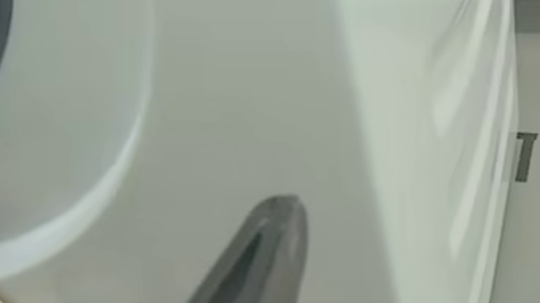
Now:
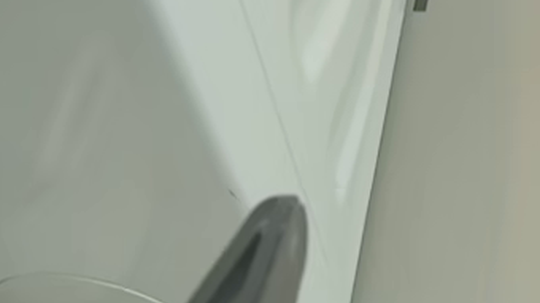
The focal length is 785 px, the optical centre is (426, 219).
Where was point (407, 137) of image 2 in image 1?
[512, 295]
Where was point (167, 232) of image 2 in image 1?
out of view
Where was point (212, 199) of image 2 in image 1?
out of view
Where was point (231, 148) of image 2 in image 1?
out of view
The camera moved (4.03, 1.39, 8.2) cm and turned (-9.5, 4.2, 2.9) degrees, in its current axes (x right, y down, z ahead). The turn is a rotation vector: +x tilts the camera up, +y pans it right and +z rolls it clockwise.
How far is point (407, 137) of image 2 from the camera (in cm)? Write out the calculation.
Same point in image 1: (512, 295)
Lens distortion: small
Without the rotation = (512, 295) rotated by (9.5, -4.2, -2.9) degrees = (454, 161)
Parallax in x = 454 - 407 = 47 px
Pixels from centre = 454 - 426 = 28 px
Depth = (focal length * move right - pixels from centre * move ahead) / parallax = (785 * 4.03 - 28 * 8.2) / 47 = (3163.55 - 229.6) / 47 = 2933.95 / 47 = 62.4 cm
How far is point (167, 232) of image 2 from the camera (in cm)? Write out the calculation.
Same point in image 1: out of view, so can't triangulate
Depth by eye ≈ 34.0 cm
